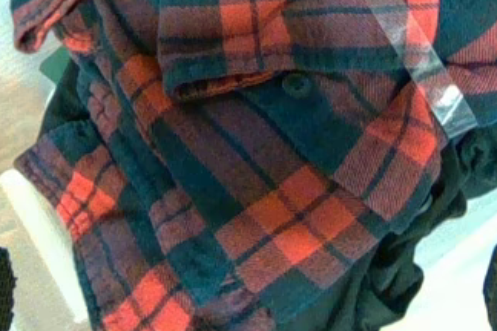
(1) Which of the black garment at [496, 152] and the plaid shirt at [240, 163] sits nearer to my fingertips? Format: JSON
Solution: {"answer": "plaid shirt"}
